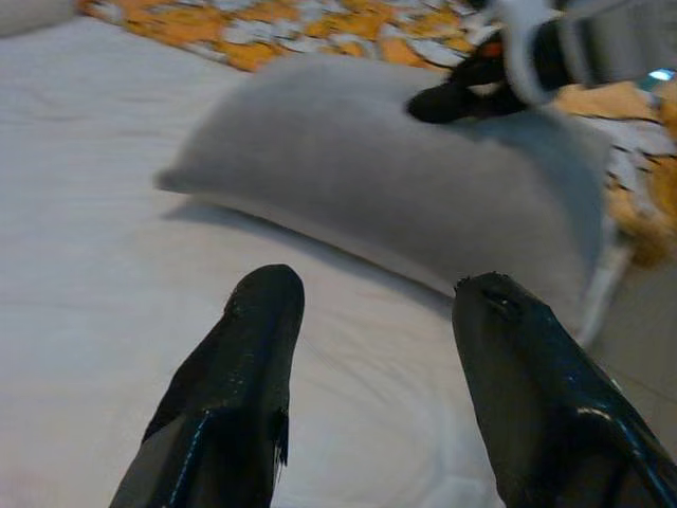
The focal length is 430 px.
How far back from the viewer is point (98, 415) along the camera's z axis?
0.297 metres

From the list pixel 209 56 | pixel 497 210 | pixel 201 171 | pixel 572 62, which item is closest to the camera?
pixel 572 62

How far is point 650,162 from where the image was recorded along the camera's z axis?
652 mm

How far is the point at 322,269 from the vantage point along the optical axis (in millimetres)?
415

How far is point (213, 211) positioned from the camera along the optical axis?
18.43 inches

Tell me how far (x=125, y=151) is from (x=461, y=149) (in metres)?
0.429

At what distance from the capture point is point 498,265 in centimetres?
34.0

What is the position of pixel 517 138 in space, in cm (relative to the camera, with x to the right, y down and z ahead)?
(14.4, -9.7, 35.2)

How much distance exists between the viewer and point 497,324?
0.077m

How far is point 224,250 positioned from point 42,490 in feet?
0.752

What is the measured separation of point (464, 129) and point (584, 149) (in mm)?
116

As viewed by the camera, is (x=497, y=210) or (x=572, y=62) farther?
(x=497, y=210)

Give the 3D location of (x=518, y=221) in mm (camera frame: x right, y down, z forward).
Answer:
(139, -28, 337)

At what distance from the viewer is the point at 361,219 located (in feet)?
1.220

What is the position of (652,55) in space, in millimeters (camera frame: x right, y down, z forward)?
(183, -119, 252)

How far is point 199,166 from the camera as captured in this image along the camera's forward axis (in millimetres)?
411

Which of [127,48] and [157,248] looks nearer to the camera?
[157,248]

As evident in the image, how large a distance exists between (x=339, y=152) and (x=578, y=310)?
8.97 inches

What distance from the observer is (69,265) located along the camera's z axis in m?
0.399

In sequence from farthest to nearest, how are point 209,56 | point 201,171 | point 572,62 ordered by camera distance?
1. point 209,56
2. point 201,171
3. point 572,62

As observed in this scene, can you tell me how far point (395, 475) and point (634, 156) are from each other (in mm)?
622

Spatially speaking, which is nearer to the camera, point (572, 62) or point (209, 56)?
point (572, 62)
